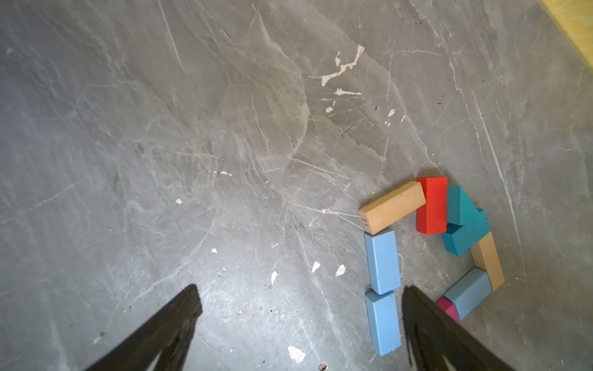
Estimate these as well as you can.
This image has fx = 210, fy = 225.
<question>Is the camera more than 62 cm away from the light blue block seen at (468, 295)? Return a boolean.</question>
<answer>False</answer>
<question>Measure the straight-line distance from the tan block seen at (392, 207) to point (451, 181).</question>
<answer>About 10.4 cm.</answer>
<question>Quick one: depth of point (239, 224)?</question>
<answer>About 18.6 cm.</answer>
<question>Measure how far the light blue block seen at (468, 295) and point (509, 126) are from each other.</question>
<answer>About 22.1 cm.</answer>
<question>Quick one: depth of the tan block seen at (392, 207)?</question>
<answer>About 21.7 cm.</answer>
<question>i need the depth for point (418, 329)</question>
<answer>About 8.3 cm.</answer>
